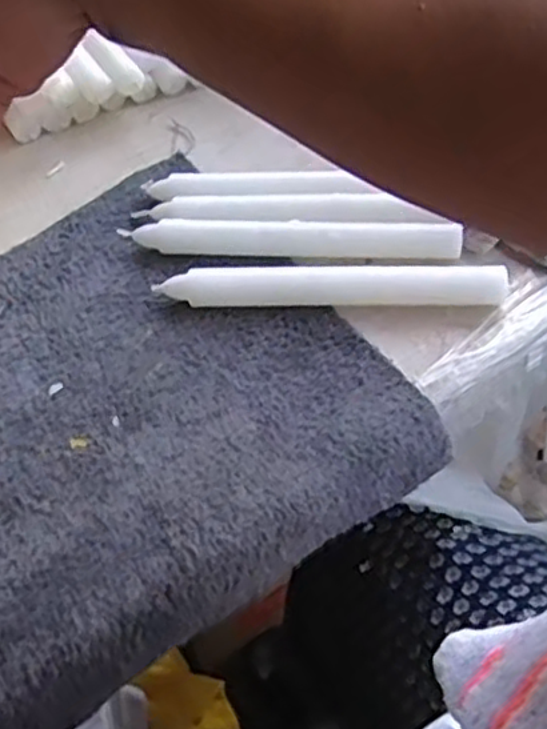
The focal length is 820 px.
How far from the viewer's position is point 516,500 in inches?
30.14

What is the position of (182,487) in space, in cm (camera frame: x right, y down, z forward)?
(-4.7, 6.3, 43.4)

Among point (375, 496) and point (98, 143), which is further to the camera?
point (98, 143)

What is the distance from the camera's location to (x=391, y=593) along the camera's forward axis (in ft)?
1.838

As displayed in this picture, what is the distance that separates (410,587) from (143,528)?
0.211 m

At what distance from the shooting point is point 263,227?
19.98 inches

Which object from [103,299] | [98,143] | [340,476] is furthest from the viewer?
[98,143]

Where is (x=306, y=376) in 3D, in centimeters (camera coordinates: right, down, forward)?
(1.9, 0.7, 46.4)

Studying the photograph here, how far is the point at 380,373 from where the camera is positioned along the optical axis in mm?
459

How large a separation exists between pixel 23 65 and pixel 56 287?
25.6 cm

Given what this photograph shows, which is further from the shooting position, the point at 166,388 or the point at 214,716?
the point at 214,716

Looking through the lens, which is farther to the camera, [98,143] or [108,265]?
[98,143]

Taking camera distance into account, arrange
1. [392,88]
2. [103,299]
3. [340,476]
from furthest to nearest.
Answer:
[103,299]
[340,476]
[392,88]

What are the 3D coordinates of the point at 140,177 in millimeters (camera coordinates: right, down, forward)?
(-94, -132, 577)

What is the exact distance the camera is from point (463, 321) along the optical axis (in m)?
0.477

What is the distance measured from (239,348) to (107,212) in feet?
0.504

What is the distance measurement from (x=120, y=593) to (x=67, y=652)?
0.034 metres

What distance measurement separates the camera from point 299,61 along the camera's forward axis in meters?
0.233

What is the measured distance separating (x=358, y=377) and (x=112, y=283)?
0.554 feet

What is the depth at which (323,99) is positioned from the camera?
0.240 meters

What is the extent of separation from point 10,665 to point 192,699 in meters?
0.516

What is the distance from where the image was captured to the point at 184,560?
413 millimetres

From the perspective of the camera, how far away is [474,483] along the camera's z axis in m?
0.585
